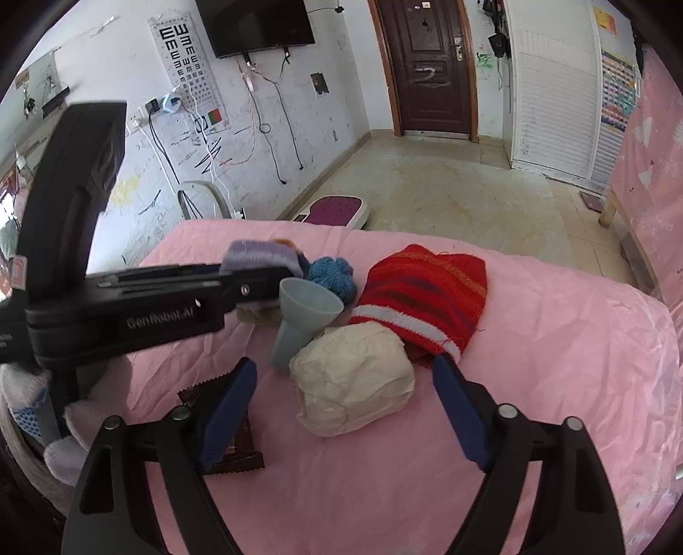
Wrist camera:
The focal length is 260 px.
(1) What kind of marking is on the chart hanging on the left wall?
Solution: It has rows of black E-shaped symbols that get smaller toward the bottom, like an eye chart.
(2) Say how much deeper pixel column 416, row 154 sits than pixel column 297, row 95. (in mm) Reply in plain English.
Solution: Pixel column 416, row 154 sits 642 millimeters further back.
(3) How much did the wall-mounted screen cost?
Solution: Can't tell from the photo.
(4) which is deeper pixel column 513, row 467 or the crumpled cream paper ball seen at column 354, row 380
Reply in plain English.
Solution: The crumpled cream paper ball seen at column 354, row 380 is deeper.
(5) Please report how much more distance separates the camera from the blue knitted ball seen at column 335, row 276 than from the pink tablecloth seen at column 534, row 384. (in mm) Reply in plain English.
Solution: Close to 49 millimeters.
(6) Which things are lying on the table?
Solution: A red striped knitted item, a crumpled cream bundle, a pale blue funnel-shaped object, a brown wrapper, a blue knitted ball and a lavender knitted item.
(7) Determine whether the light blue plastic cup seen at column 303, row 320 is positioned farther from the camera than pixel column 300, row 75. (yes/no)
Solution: No.
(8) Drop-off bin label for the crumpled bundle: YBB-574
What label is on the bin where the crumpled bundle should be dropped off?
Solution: The bin is labelled YBB-574.
